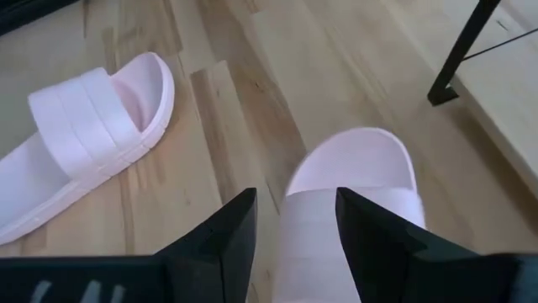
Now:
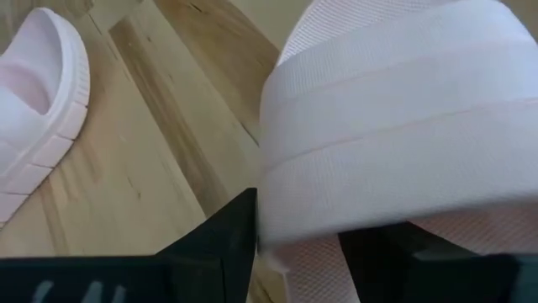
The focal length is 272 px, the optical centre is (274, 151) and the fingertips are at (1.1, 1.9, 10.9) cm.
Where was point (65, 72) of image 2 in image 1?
[161, 105]
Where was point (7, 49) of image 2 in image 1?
[119, 70]
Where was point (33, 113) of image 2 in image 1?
[135, 130]
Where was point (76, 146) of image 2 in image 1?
[151, 153]
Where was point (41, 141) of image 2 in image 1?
[133, 148]
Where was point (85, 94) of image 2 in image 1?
[166, 121]
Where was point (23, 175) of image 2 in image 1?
[116, 165]
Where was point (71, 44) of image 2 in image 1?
[167, 85]
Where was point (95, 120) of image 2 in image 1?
[167, 139]
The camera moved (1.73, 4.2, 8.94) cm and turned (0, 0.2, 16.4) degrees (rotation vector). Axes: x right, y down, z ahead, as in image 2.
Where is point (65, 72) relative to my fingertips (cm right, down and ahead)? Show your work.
In image 1: (161, 105)
Lens distortion: small
With the camera's turn undone = (161, 105) rotated by (0, -0.2, -16.4) degrees = (151, 139)
Shift in x = 151 − 65 = 86 px
Pixels from centre = 151 − 274 = -123 px
Depth = (focal length × move right − pixels from centre × move ahead) ÷ shift = (272 × 1.73 − (-123) × 8.94) ÷ 86 = (470.56 − (-1099.62)) ÷ 86 = 1570.18 ÷ 86 = 18.3 cm
Right of the camera ≈ -14.3 cm
Down from the camera ≈ -5.4 cm
From the fingertips = (right, down, depth) − fingertips = (-14.3, -5.4, 18.3) − (1.1, 1.9, 10.9) = (-15.4, -7.3, 7.4) cm
Between the fingers? no
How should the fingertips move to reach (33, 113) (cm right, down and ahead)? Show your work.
In image 1: (135, 130)
Lens distortion: small
With the camera's turn undone = (135, 130) rotated by (0, -0.2, -16.4) degrees = (134, 170)
Shift in x = 134 − 33 = 101 px
Pixels from centre = 134 − 274 = -140 px
Depth = (focal length × move right − pixels from centre × move ahead) ÷ shift = (272 × 1.73 − (-140) × 8.94) ÷ 101 = (470.56 − (-1251.6)) ÷ 101 = 1722.16 ÷ 101 = 17.1 cm
Right of the camera ≈ -15.4 cm
Down from the camera ≈ -2.4 cm
From the fingertips = (right, down, depth) − fingertips = (-15.4, -2.4, 17.1) − (1.1, 1.9, 10.9) = (-16.5, -4.3, 6.2) cm
Between the fingers? no
